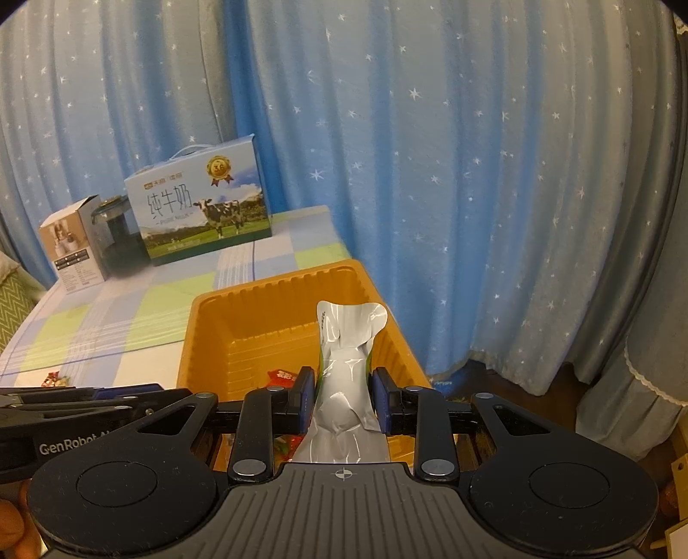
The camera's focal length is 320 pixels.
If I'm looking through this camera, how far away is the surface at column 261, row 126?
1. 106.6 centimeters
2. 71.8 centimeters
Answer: 2.
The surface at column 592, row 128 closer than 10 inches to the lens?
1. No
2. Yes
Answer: 1.
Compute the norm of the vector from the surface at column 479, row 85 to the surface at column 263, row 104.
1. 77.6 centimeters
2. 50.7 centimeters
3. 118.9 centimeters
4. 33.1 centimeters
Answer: 2.
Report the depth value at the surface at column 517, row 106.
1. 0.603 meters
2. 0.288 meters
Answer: 1.
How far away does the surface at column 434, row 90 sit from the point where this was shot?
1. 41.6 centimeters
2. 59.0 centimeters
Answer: 2.
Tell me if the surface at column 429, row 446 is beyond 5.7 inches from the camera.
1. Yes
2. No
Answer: 2.
